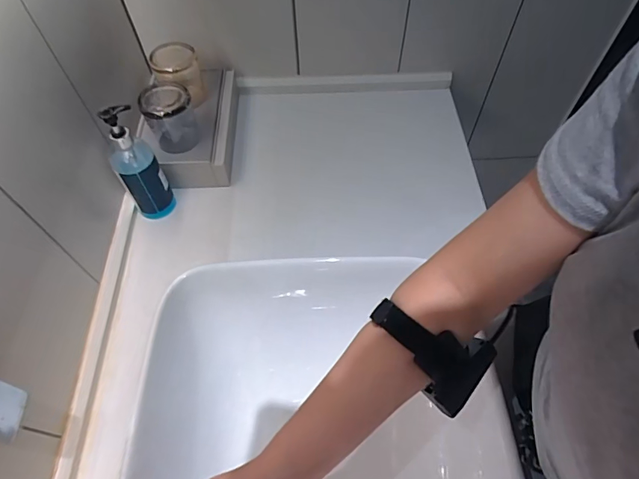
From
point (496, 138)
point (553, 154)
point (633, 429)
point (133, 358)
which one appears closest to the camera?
point (633, 429)

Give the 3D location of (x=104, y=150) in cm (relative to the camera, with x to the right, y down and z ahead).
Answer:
(-32.3, -13.4, 64.0)

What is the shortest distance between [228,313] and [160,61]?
46.1 cm

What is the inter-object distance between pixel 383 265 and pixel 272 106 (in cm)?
54.0

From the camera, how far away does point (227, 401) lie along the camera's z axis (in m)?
0.521

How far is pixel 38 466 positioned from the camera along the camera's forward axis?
18.38 inches

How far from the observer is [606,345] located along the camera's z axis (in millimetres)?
208

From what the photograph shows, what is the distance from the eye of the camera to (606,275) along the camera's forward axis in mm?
208

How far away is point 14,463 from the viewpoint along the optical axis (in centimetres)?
43.0

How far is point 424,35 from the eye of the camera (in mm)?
821

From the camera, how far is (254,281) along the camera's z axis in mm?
529

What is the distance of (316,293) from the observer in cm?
55.6

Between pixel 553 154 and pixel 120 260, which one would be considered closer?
pixel 553 154

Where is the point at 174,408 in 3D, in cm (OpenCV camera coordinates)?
(-16.1, 18.8, 47.2)

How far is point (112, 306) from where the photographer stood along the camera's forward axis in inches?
24.08

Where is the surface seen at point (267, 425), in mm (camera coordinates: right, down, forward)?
(-65, 234, 534)

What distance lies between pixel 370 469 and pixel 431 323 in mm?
282

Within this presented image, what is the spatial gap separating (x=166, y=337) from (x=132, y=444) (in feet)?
0.363

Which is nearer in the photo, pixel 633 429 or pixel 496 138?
pixel 633 429

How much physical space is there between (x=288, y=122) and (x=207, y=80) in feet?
0.650

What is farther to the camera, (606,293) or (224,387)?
(224,387)

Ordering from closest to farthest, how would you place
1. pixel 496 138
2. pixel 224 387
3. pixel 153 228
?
pixel 224 387 → pixel 153 228 → pixel 496 138

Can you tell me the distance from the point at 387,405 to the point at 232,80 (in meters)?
0.726
